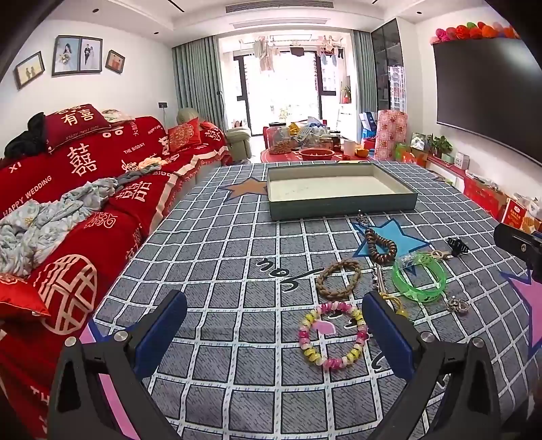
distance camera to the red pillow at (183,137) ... 2.013 m.
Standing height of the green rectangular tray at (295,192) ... 0.037 m.
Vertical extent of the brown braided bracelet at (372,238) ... 0.022 m.
